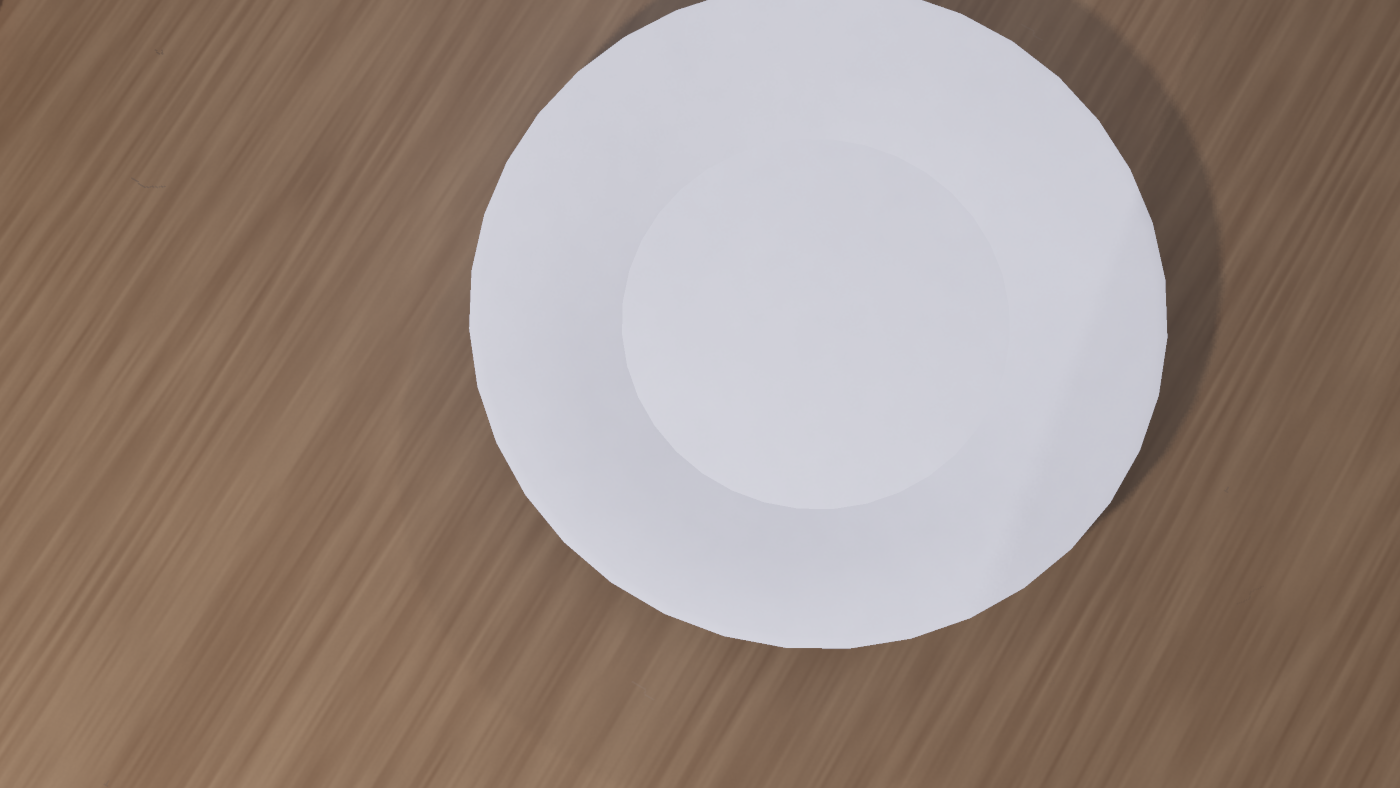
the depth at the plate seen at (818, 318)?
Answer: 0.688m.
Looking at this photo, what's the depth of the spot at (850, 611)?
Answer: 0.654m.
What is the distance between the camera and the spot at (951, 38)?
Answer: 0.696m.
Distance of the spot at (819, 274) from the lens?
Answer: 0.691m.
